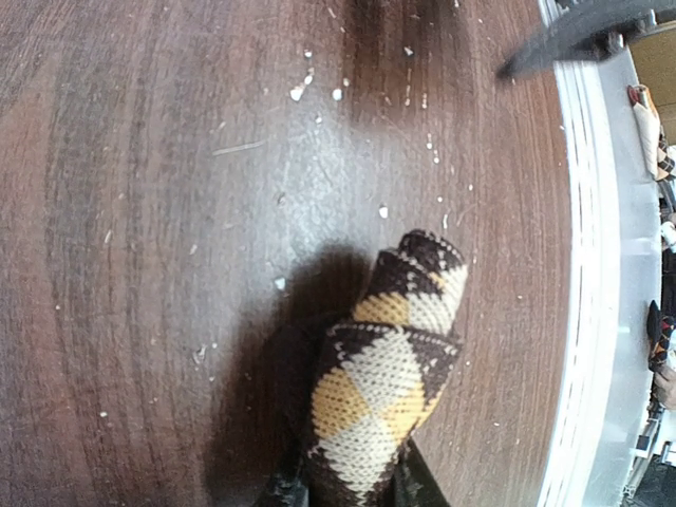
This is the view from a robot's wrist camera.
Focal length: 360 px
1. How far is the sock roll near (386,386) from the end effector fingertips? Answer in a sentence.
The gap from the gripper tips to the sock roll near (386,386) is around 39 millimetres.
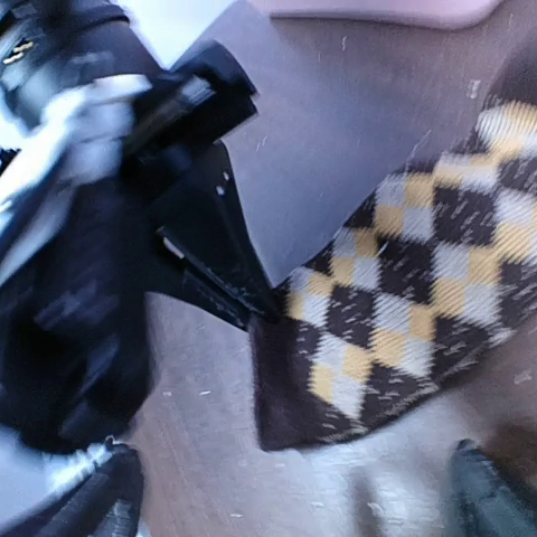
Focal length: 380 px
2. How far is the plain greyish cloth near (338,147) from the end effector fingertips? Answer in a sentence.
The gap from the gripper tips to the plain greyish cloth near (338,147) is around 162 millimetres.
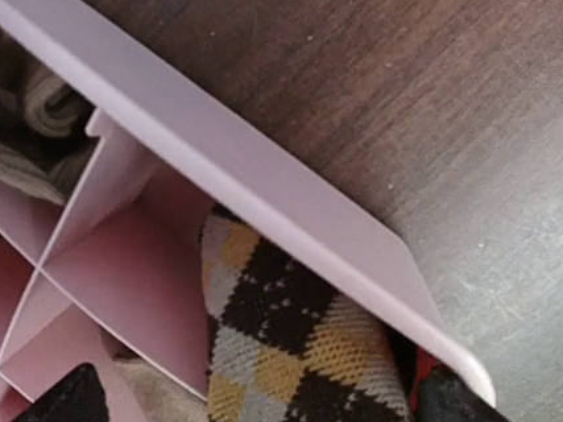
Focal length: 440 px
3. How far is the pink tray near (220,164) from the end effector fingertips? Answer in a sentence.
The gap from the gripper tips to the pink tray near (220,164) is around 54 millimetres.
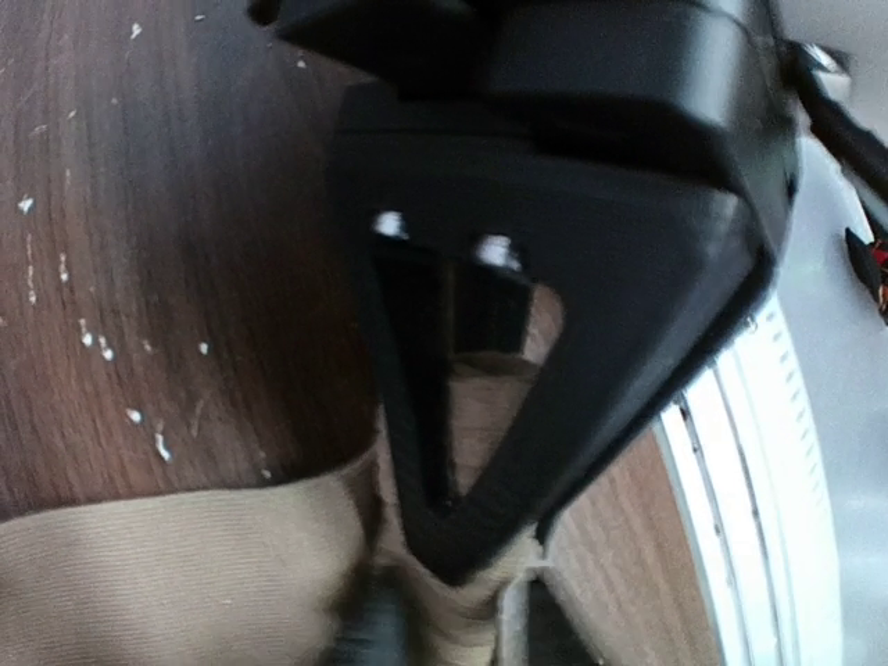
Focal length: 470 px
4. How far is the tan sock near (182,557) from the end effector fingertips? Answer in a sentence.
The gap from the gripper tips to the tan sock near (182,557) is around 61 millimetres.
